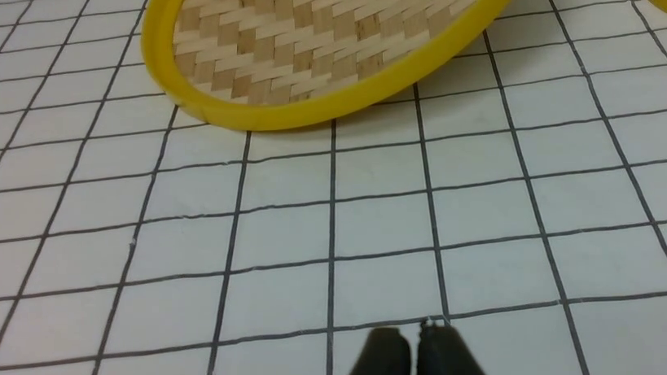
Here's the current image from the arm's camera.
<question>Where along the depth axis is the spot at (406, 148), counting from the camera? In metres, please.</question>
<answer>approximately 0.38 metres</answer>
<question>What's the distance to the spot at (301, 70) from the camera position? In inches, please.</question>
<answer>approximately 17 inches</answer>
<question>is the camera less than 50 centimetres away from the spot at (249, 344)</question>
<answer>yep</answer>
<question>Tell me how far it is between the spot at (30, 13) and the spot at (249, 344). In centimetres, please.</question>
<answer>approximately 37 centimetres</answer>
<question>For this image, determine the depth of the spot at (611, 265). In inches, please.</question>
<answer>approximately 12 inches</answer>
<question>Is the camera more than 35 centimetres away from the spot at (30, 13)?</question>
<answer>yep</answer>
